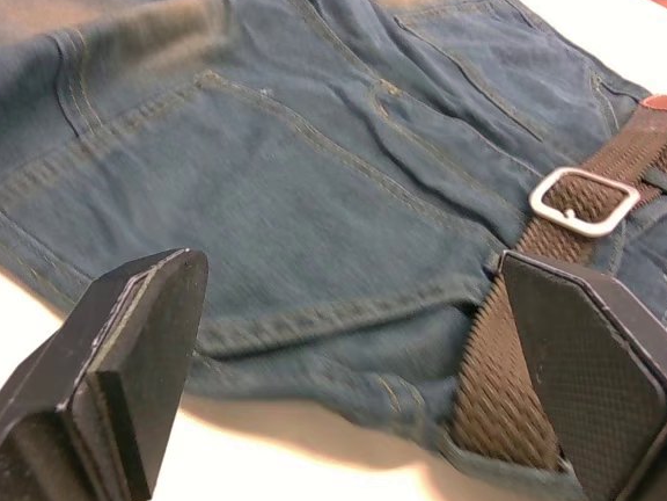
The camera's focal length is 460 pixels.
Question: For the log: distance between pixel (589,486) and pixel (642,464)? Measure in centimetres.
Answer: 1.2 centimetres.

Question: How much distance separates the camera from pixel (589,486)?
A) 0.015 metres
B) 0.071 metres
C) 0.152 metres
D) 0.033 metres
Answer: B

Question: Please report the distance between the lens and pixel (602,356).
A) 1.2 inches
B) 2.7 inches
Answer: B

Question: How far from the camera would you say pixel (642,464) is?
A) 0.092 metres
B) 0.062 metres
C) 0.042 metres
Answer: B

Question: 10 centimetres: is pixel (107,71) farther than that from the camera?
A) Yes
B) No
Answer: A

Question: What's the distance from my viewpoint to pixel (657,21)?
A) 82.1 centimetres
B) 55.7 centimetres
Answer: B

